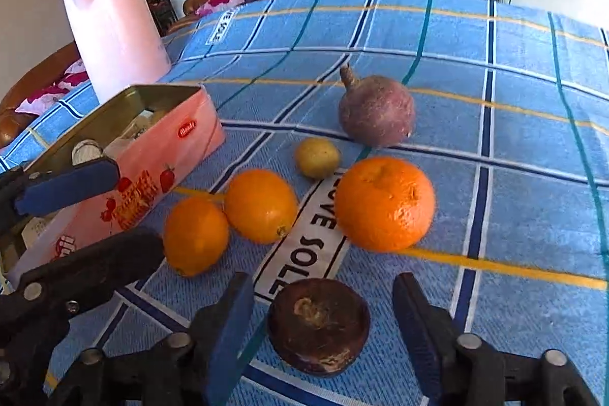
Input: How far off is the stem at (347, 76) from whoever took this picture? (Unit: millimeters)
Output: Maybe 175 mm.
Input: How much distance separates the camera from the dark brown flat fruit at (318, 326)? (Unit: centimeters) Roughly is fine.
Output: Maybe 10 cm.
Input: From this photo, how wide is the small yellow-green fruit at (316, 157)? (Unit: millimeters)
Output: About 26 mm, judging by the image.
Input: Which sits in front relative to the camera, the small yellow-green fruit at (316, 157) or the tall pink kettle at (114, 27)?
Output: Closer: the small yellow-green fruit
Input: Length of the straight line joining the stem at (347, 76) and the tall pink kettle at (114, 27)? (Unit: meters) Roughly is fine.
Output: 0.38 m
